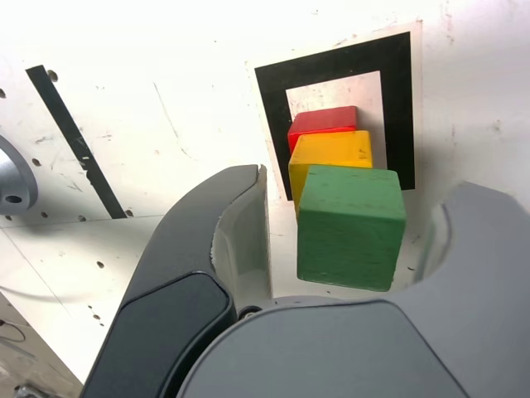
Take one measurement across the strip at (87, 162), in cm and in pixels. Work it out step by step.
Actual size ≈ 14.9 cm
Endpoints: (33, 67), (119, 217)
Size in pixels = sqrt((119 - 33)^2 + (217 - 67)^2) = 173 px
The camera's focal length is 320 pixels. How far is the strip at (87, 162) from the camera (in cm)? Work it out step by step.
Distance from the camera = focal length * actual size / size in pixels = 320 * 14.9 / 173 = 27.6 cm
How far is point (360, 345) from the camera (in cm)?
5.4
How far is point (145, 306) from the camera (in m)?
0.069
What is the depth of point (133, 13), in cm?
21.9
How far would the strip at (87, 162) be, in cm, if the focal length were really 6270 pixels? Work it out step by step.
Distance from the camera = focal length * actual size / size in pixels = 6270 * 14.9 / 173 = 540.0 cm
